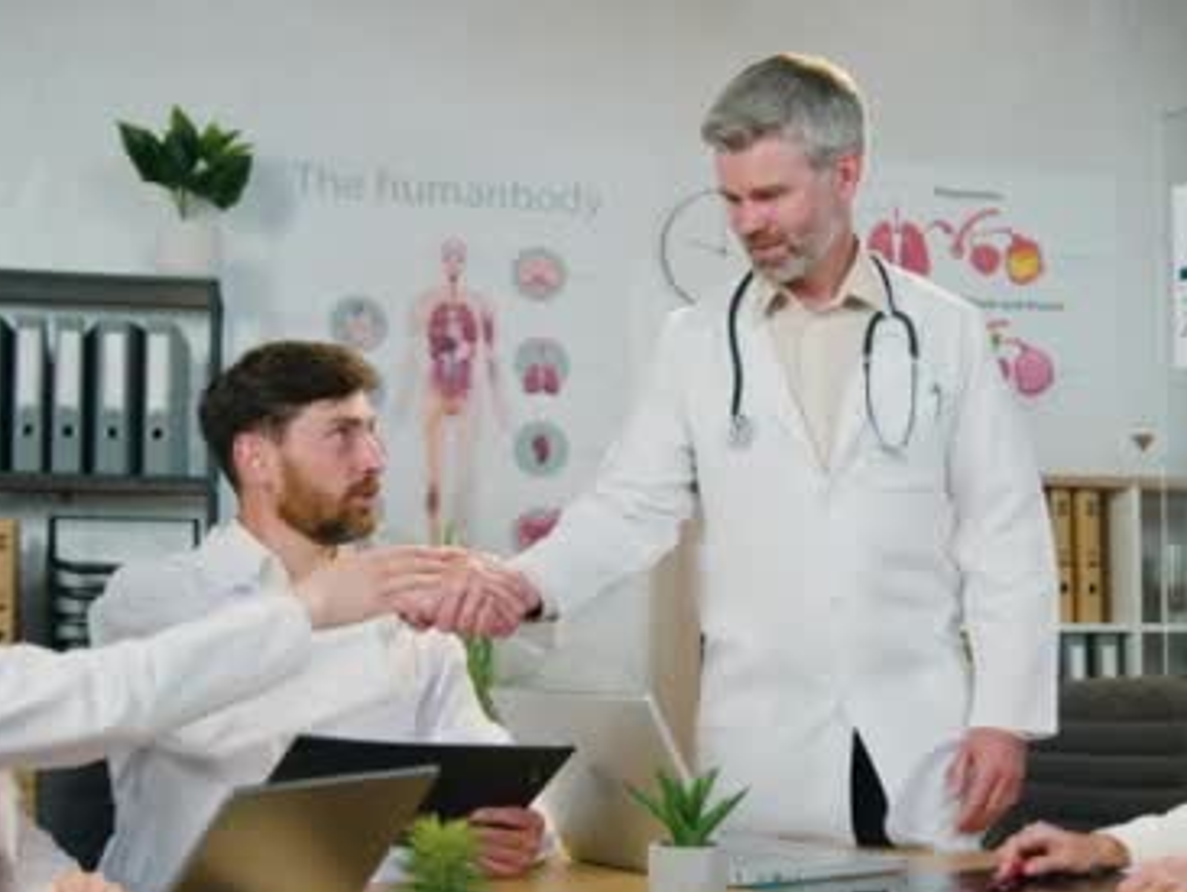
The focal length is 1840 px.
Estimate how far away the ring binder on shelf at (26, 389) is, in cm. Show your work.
Endpoints: (31, 321), (27, 473)
Physical span ≈ 32.9 cm
Span in the image = √((31 - 27)² + (473 - 321)²) = 152 px
Distance = focal length × physical span / span in the image = 1840 × 32.9 / 152 = 398.3 cm
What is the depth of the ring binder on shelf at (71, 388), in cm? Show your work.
Endpoints: (70, 320), (64, 475)
Physical span ≈ 33.7 cm
Span in the image = √((70 - 64)² + (475 - 320)²) = 155 px
Distance = focal length × physical span / span in the image = 1840 × 33.7 / 155 = 400.1 cm
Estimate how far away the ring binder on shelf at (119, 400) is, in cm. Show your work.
Endpoints: (122, 321), (119, 476)
Physical span ≈ 34.1 cm
Span in the image = √((122 - 119)² + (476 - 321)²) = 155 px
Distance = focal length × physical span / span in the image = 1840 × 34.1 / 155 = 404.8 cm
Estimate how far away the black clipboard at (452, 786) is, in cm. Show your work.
Endpoints: (272, 772), (548, 784)
Physical span ≈ 26.7 cm
Span in the image = √((548 - 272)² + (784 - 772)²) = 276 px
Distance = focal length × physical span / span in the image = 1840 × 26.7 / 276 = 178.0 cm
